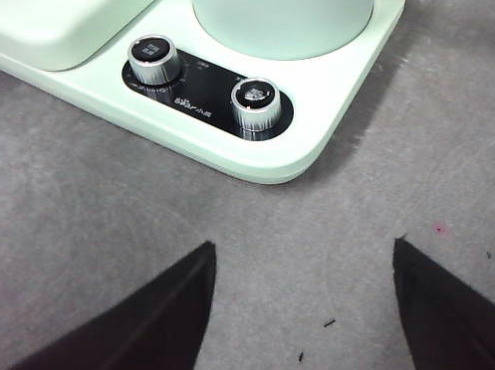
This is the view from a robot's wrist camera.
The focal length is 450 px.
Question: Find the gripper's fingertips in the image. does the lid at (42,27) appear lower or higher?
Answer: higher

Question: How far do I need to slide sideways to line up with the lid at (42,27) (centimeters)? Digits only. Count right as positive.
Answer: -18.2

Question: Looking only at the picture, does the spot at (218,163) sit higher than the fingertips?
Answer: yes

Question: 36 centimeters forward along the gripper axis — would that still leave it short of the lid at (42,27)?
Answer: no

